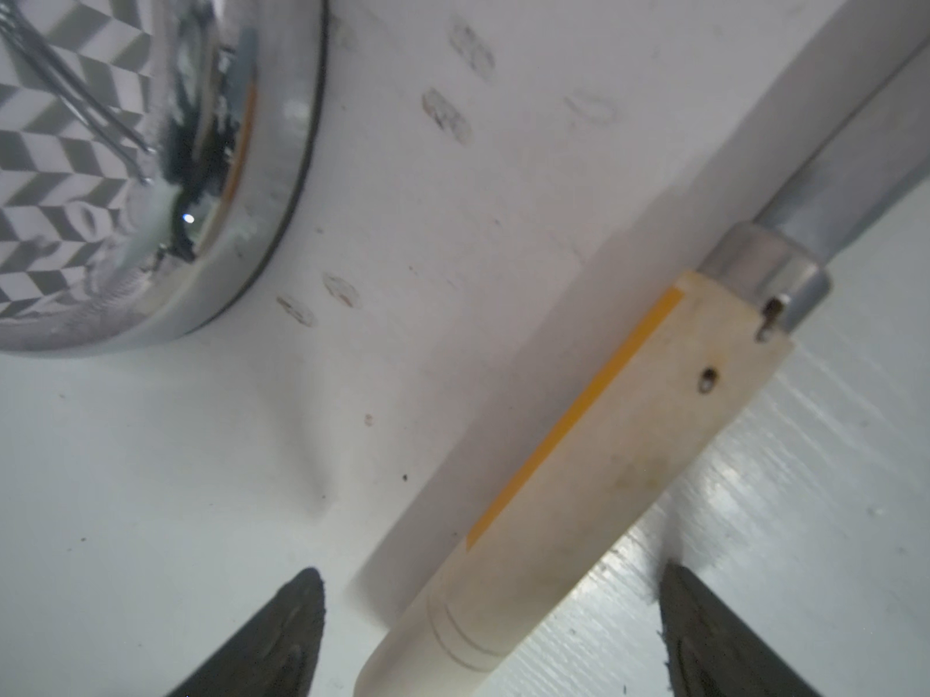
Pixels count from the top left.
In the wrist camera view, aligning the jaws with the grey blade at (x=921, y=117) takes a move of 6.2 centimetres to the right and 9.2 centimetres up.
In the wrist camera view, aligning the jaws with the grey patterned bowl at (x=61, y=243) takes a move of 9.6 centimetres to the left and 7.1 centimetres up.
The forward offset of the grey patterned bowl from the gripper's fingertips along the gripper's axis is 2.8 centimetres.
